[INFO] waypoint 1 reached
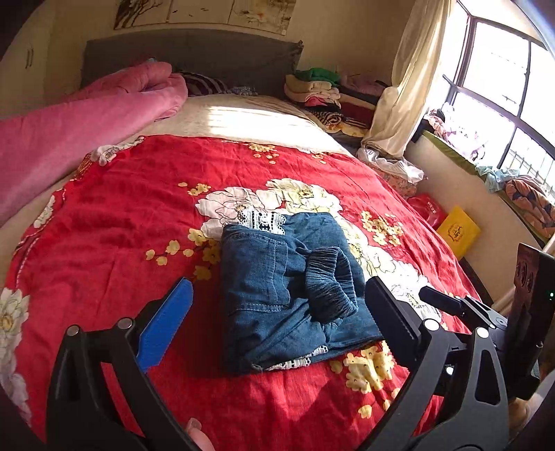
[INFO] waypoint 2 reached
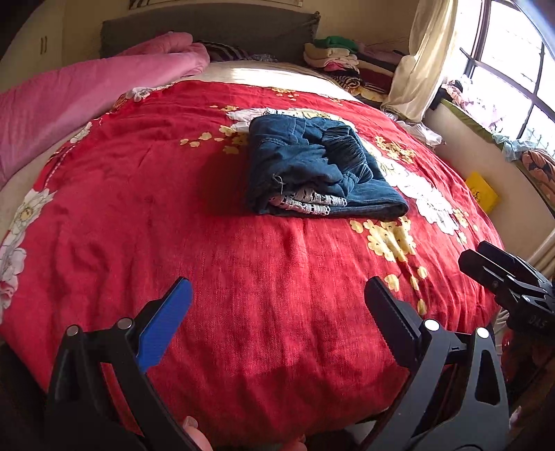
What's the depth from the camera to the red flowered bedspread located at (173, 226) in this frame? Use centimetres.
18
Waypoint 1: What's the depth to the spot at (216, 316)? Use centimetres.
21
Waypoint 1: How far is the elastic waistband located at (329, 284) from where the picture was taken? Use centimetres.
19
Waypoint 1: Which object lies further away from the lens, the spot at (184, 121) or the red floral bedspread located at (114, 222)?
spot at (184, 121)
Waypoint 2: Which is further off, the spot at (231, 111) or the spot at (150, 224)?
spot at (231, 111)
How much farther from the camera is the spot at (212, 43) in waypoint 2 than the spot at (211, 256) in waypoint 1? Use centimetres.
93
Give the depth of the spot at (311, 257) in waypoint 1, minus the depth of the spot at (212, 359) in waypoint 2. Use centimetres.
12
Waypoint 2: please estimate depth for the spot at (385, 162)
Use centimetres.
34
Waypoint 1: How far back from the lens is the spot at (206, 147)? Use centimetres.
51
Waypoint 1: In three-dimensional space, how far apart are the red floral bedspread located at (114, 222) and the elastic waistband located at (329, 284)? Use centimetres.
30
